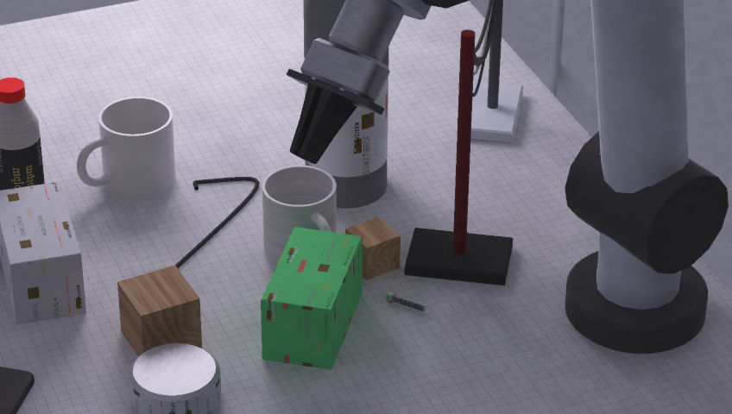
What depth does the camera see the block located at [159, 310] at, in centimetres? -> 200
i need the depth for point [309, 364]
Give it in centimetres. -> 202
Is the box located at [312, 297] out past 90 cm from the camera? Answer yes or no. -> yes
